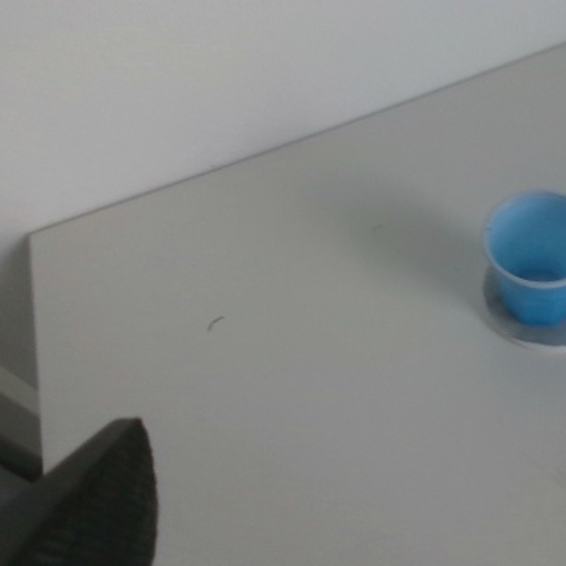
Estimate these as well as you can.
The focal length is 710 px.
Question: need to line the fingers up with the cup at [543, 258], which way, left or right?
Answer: right

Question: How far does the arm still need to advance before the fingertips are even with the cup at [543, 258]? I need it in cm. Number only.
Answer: 36.4

